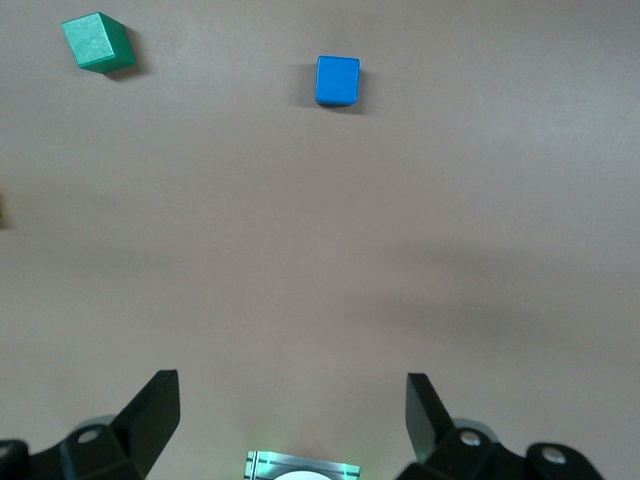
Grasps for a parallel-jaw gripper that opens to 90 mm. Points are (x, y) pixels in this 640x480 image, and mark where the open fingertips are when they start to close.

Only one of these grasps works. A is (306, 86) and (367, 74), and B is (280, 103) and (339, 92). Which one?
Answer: A

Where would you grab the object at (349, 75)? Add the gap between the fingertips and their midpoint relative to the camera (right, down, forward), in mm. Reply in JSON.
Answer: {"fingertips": [[308, 82], [365, 84]], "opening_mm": 71, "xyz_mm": [17, -196, 476]}

